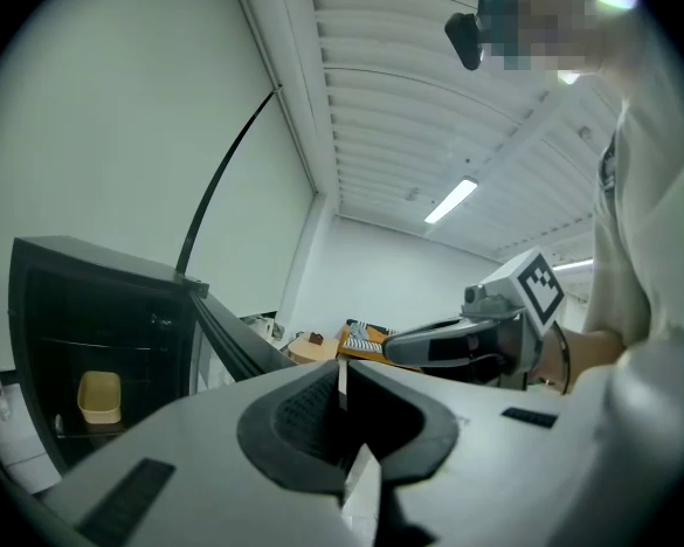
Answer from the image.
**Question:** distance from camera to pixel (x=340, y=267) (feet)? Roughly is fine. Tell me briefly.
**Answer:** It's about 12 feet away.

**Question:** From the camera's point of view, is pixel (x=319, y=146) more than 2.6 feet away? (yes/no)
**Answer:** Yes

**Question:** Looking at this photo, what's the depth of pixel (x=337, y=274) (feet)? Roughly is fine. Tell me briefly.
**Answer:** Roughly 12 feet.

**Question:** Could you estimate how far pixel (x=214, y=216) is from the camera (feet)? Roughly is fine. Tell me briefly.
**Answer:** Somewhere near 3 feet.

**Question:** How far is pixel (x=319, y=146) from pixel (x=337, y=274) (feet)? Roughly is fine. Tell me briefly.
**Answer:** Around 8 feet.

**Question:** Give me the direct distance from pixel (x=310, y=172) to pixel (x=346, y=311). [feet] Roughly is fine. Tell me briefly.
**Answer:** It's about 9 feet.

